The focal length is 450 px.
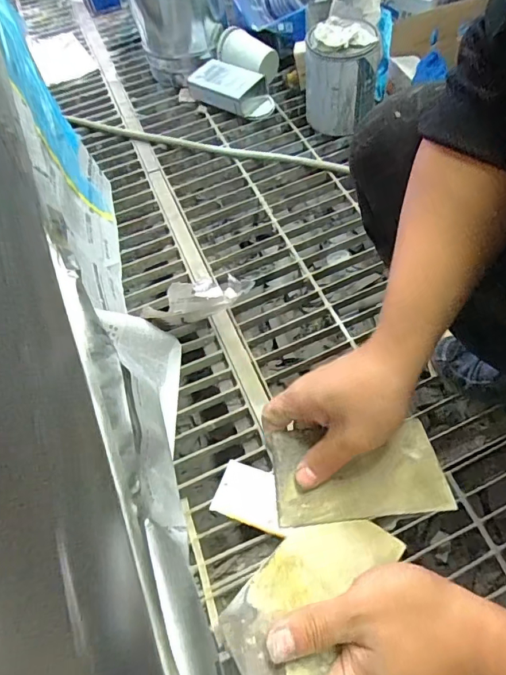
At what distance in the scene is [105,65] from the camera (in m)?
1.235

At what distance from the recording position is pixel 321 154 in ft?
3.435

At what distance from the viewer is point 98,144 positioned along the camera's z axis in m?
1.106

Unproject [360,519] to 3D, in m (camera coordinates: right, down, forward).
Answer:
(0.085, 0.141, 0.362)

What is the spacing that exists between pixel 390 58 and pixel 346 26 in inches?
4.93

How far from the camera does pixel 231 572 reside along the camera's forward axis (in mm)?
675

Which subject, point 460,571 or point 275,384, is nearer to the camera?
point 460,571

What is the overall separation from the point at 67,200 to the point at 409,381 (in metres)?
0.715

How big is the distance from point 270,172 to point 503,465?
2.476 feet

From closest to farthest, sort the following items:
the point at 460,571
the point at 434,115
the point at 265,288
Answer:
the point at 434,115 < the point at 460,571 < the point at 265,288

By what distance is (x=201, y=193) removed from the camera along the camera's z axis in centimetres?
103.6

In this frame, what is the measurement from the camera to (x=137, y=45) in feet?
4.148

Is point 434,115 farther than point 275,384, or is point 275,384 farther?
point 275,384

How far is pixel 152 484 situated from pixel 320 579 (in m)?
0.271

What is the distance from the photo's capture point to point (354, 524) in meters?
0.361

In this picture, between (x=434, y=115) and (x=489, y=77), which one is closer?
(x=489, y=77)

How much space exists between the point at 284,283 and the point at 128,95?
72.2 cm

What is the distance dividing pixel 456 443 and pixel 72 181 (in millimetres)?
826

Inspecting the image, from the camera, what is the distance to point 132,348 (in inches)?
29.07

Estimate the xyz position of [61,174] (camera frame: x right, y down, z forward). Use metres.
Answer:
(-0.344, -0.295, 0.818)

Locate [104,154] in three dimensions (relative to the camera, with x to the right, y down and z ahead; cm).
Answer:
(-36.1, -44.8, 109.8)

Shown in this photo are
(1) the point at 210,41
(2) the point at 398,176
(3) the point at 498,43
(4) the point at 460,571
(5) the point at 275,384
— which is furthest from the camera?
(1) the point at 210,41

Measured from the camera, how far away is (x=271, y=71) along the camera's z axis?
1.127m
